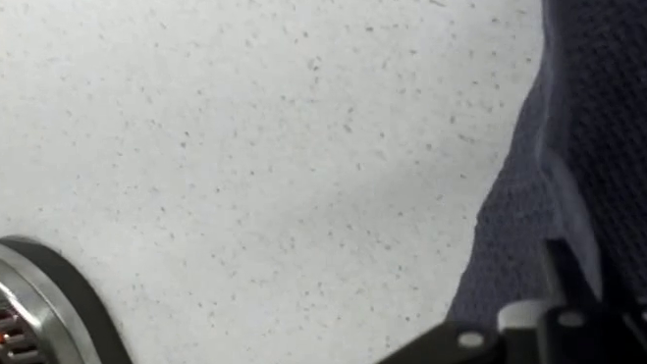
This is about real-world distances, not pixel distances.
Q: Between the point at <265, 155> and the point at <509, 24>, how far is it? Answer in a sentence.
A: The direct distance between the point at <509, 24> and the point at <265, 155> works out to 132 mm.
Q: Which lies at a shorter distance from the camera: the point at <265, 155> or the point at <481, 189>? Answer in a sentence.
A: Comparing how far the point at <265, 155> and the point at <481, 189> are from the camera, the nearer is the point at <481, 189>.
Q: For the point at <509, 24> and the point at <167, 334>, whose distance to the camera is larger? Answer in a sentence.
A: Between the point at <509, 24> and the point at <167, 334>, the one lying at greater depth is the point at <167, 334>.
